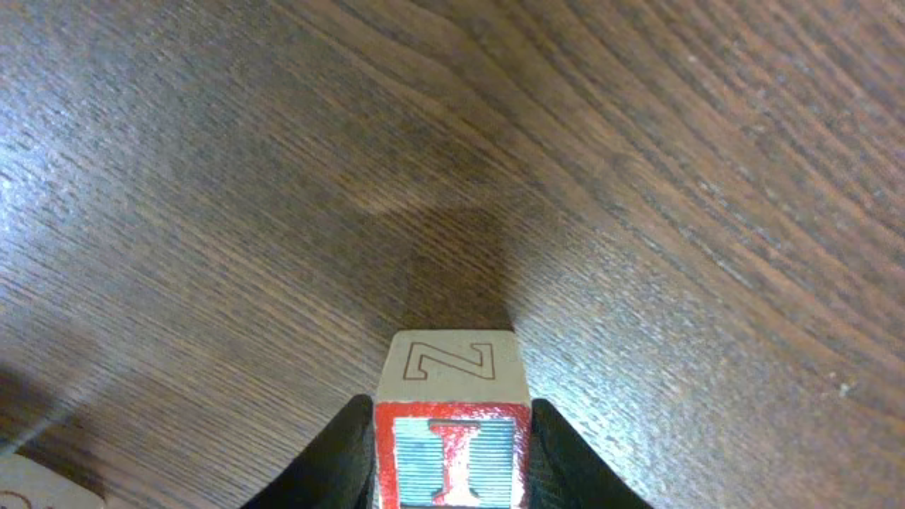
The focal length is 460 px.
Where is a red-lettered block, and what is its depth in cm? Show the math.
Position in the image: (454, 400)
Opposite edges: (375, 419), (529, 419)
Size in pixels = 529 - 375 = 154 px
True size ≈ 2.9 cm
Distance from the camera = focal length · true size / size in pixels = 460 · 2.9 / 154 = 8.7 cm
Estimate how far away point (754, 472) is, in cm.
12.4
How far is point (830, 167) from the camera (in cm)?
10.2
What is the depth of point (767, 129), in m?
0.101
